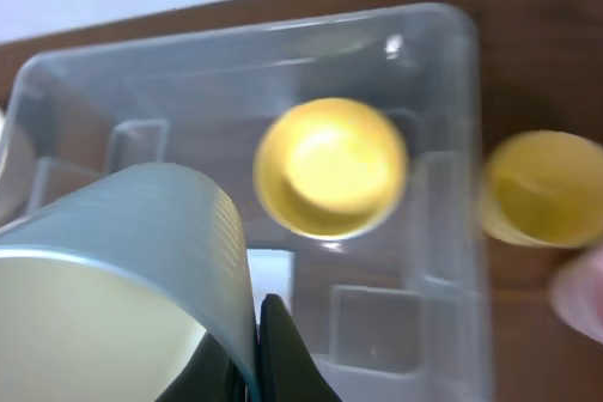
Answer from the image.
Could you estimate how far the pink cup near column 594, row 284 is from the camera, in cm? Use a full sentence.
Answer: The pink cup near column 594, row 284 lies at roughly 24.9 cm from the camera.
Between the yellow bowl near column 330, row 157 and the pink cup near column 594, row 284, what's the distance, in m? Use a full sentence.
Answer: The yellow bowl near column 330, row 157 and the pink cup near column 594, row 284 sit about 0.195 m from each other.
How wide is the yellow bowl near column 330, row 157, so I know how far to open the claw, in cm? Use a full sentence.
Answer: The real width of the yellow bowl near column 330, row 157 is roughly 12.2 cm.
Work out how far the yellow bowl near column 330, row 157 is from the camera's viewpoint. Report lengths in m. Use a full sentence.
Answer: From the viewpoint of this photo, the yellow bowl near column 330, row 157 is 0.330 m away.
